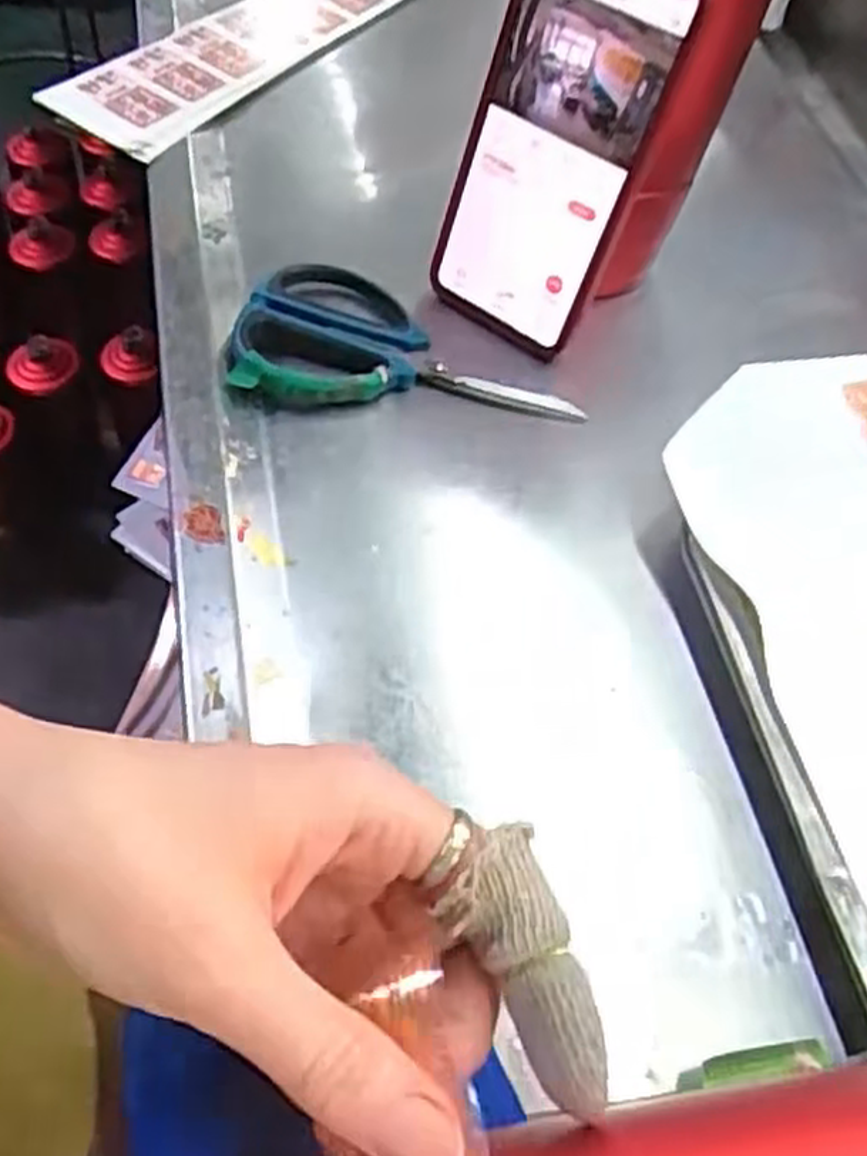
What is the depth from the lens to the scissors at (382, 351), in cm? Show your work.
Opposite edges: (228, 388), (576, 406)
Physical size parallel to the image plane ≈ 16.5 cm
Apparent size = √((576 - 228)² + (406 - 388)²) = 348 px
Focal length ≈ 1020 px
Depth = focal length × physical size / apparent size = 1020 × 16.5 / 348 = 48.4 cm
